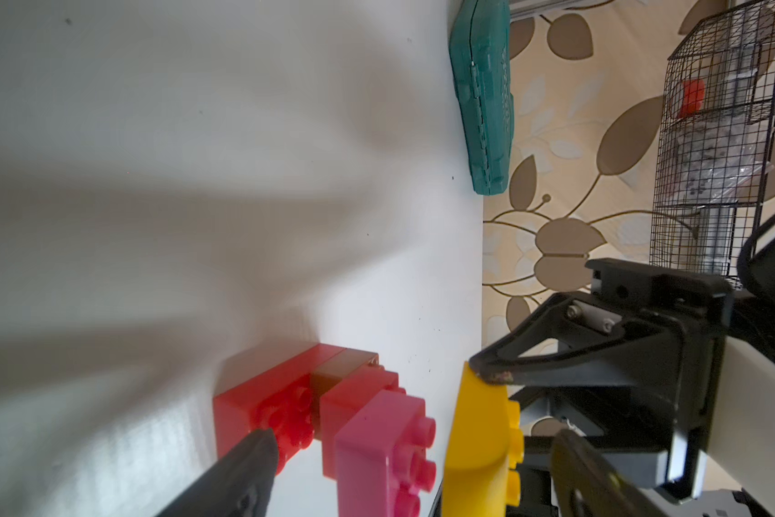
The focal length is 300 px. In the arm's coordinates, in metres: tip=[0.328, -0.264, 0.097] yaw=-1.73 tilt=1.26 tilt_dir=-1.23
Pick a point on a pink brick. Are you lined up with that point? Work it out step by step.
Pink brick: at (386, 438)
Where the gripper would land if it went straight down: (397, 441)
Gap right in the image ~ -0.003 m
Gap up in the image ~ 0.001 m
Image right, in the arm's axes = (cos(yaw), sin(yaw)) = (cos(-1.73), sin(-1.73)) = (-0.159, -0.987)
Image up, in the arm's axes = (-sin(yaw), cos(yaw)) = (0.987, -0.159)
Move = gap right * image right + gap up * image up = -0.003 * (-0.159, -0.987) + 0.001 * (0.987, -0.159) = (0.001, 0.003) m
New position = tip + move = (0.328, -0.264) + (0.001, 0.003) = (0.329, -0.261) m
Length of the move = sqrt(0.001**2 + 0.003**2) = 0.003 m
Lined up (within 0.02 m)? 0.003 < 0.02, so yes
